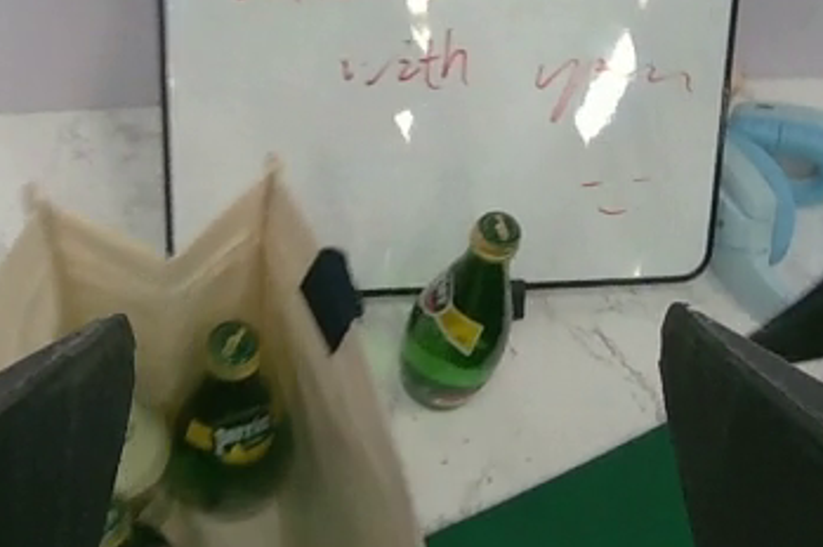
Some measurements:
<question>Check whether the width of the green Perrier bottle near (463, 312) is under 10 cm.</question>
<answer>yes</answer>
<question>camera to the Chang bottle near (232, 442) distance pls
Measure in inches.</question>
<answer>It's about 19.6 in away.</answer>
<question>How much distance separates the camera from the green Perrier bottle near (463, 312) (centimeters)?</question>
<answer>56.8 cm or so.</answer>
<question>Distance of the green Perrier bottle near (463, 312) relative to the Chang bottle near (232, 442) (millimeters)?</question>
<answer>160 mm or so.</answer>
